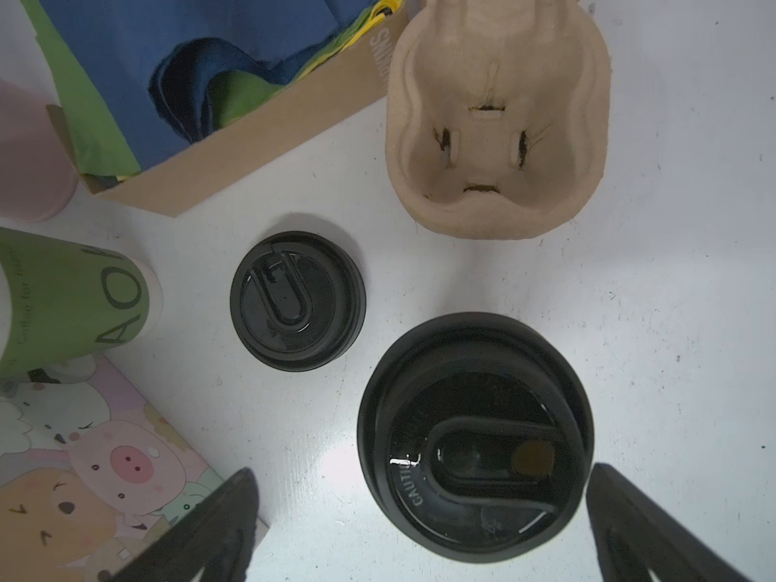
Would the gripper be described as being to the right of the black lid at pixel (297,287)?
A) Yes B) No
A
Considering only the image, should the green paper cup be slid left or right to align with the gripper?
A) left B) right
B
